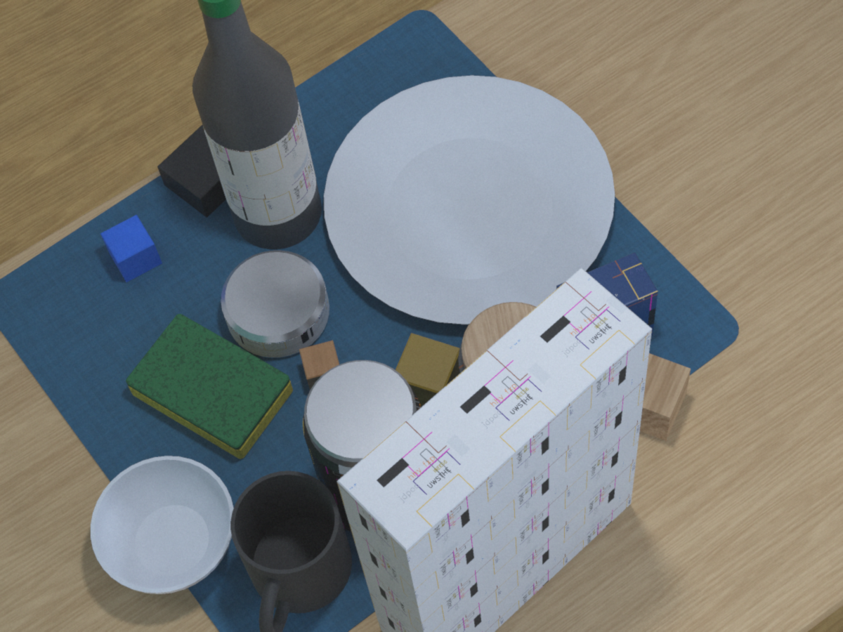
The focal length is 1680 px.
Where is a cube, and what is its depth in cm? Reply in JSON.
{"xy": [318, 360], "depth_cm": 133.2}
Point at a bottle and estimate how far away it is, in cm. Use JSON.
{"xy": [255, 130], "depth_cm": 125.9}
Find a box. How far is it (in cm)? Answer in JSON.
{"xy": [504, 468], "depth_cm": 100.2}
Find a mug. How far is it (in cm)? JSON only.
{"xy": [289, 539], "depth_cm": 128.9}
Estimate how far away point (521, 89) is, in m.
1.446
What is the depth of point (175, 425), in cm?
134.4
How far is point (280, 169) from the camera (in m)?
1.314
